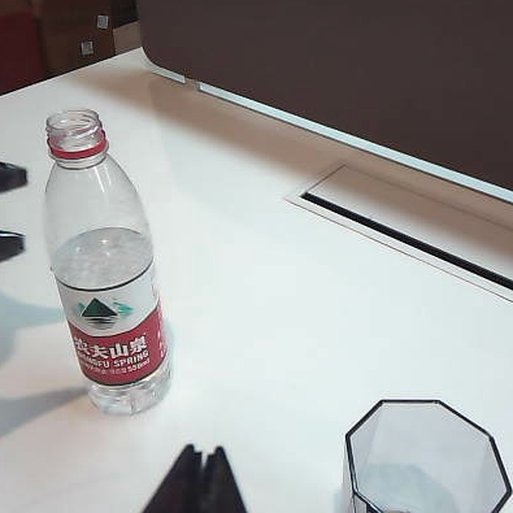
Which side would I find the bottle on relative to my fingers, left or right?
Answer:
Left.
What distance along the pointing axis separates the jaws from the bottle?
Answer:
Around 227 millimeters.
